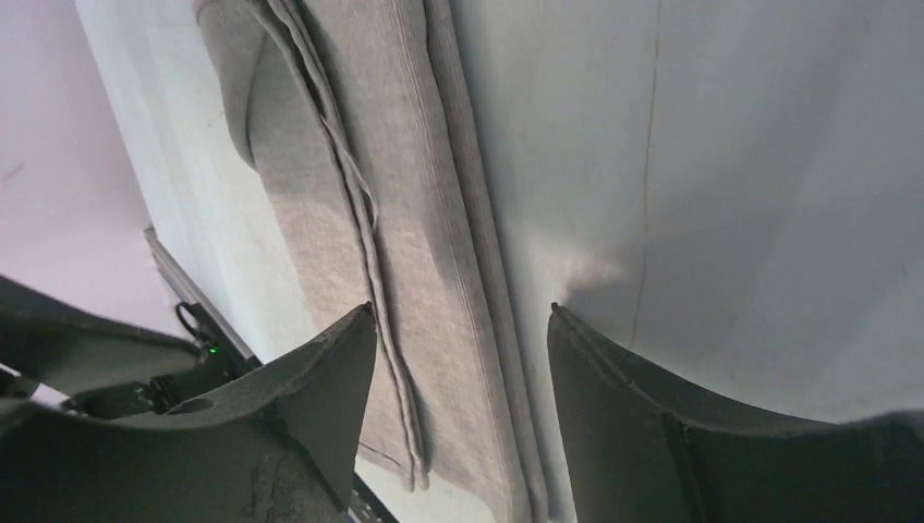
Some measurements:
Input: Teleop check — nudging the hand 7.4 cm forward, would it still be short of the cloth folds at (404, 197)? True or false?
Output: False.
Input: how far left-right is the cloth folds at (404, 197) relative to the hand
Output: Left by 2.1 cm.
